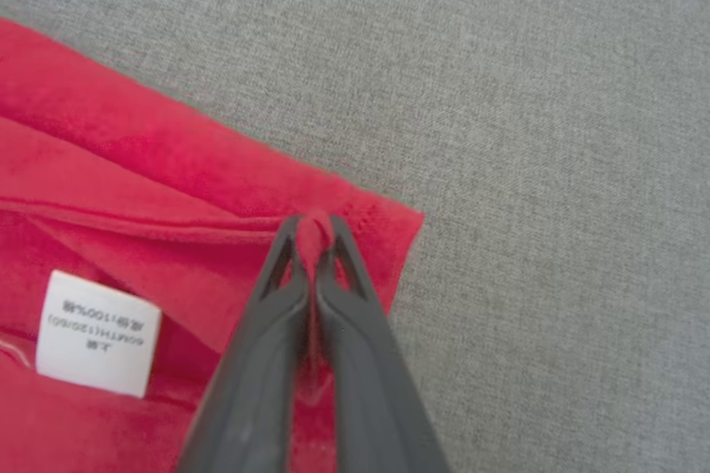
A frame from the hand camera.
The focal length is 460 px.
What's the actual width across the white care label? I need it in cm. 2.5
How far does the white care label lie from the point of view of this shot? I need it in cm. 10.0
